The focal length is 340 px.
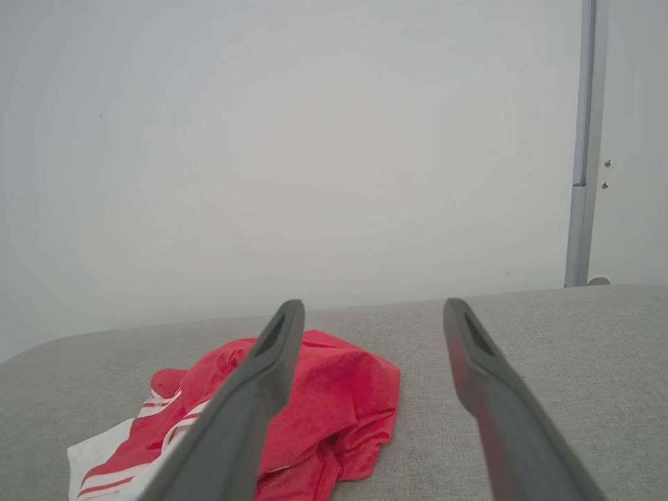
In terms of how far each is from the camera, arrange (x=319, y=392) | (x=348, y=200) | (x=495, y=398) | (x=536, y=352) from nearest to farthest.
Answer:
(x=495, y=398) → (x=319, y=392) → (x=536, y=352) → (x=348, y=200)

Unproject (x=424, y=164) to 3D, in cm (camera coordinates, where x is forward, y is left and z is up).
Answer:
(57.0, -15.2, 14.4)

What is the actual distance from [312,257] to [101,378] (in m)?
0.359

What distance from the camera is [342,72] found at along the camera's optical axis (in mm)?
539

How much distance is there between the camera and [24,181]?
0.709m

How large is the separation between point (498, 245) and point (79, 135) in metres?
0.779

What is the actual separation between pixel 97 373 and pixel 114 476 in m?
0.263

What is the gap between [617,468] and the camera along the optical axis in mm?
216

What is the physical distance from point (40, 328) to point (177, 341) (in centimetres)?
60.3

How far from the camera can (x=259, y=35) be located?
540 millimetres

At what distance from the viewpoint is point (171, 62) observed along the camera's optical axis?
0.576 meters

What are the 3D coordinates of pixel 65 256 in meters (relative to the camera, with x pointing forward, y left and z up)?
(0.762, 0.560, -0.012)

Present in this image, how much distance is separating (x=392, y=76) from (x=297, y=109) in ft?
0.528

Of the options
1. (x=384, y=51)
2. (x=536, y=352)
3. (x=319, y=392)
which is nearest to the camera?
(x=319, y=392)

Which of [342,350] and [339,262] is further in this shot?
[339,262]

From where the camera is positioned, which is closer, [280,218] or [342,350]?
[342,350]

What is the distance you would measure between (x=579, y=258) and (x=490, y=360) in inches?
28.31

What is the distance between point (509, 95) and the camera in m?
0.512

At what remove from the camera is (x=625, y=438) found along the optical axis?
233 millimetres

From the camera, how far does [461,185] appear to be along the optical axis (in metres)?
0.572

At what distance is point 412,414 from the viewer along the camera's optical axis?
0.958ft

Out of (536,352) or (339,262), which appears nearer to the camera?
(536,352)

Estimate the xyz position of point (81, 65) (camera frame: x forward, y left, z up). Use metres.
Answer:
(0.603, 0.425, 0.313)
